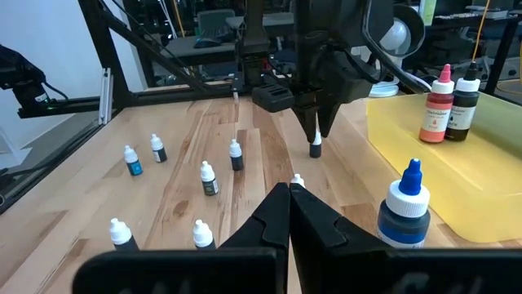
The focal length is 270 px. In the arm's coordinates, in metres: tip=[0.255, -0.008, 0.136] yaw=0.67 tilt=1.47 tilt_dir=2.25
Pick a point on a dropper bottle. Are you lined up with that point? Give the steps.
Dropper bottle: at (466, 94)
Where the gripper would land if it went straight down: below the image
Error right in the image ≈ 0.283 m
Error up in the image ≈ 0.289 m
Image right, in the arm's axes = (cos(yaw), sin(yaw)) = (cos(0.67), sin(0.67)) = (0.784, 0.621)
Image up, in the arm's axes = (-sin(yaw), cos(yaw)) = (-0.621, 0.784)
Move = error right × image right + error up × image up = 0.283 × (0.784, 0.621) + 0.289 × (-0.621, 0.784) = (0.042, 0.402) m
New position = tip + move = (0.255, -0.008) + (0.042, 0.402) = (0.297, 0.394) m
Distance to move = √(0.042² + 0.402²) = 0.404 m
Lined up (within 0.02 m)? 0.404 ≥ 0.02, so no
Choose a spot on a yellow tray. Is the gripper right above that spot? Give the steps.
Yellow tray: at (471, 167)
Where the gripper would land if it went straight down: below the image
Error right in the image ≈ 0.262 m
Error up in the image ≈ 0.220 m
Image right, in the arm's axes = (cos(yaw), sin(yaw)) = (cos(0.67), sin(0.67)) = (0.784, 0.621)
Image up, in the arm's axes = (-sin(yaw), cos(yaw)) = (-0.621, 0.784)
Move = error right × image right + error up × image up = 0.262 × (0.784, 0.621) + 0.220 × (-0.621, 0.784) = (0.069, 0.335) m
New position = tip + move = (0.255, -0.008) + (0.069, 0.335) = (0.324, 0.327) m
Distance to move = √(0.069² + 0.335²) = 0.342 m
Lined up (within 0.02 m)? 0.342 ≥ 0.02, so no
